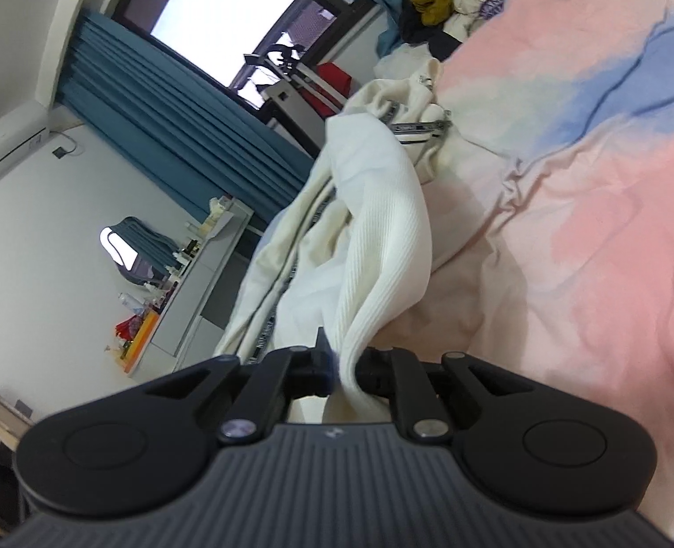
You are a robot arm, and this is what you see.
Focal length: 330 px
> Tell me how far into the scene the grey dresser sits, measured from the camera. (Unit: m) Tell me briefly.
1.60 m, roughly.
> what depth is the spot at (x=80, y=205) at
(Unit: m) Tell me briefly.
I'd say 1.61 m.
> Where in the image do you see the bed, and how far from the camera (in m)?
(x=566, y=202), 0.21 m
